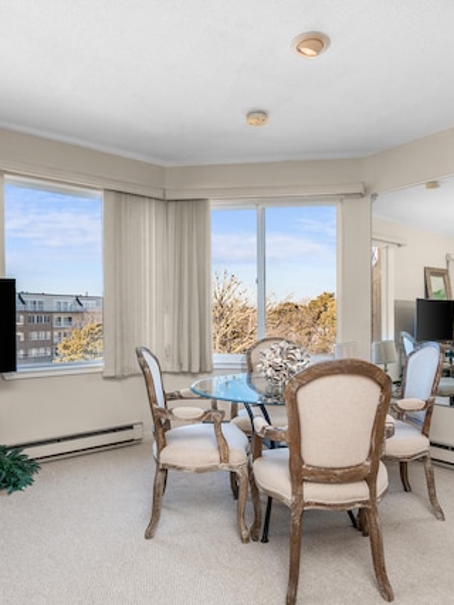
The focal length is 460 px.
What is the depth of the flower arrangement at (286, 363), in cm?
292.6
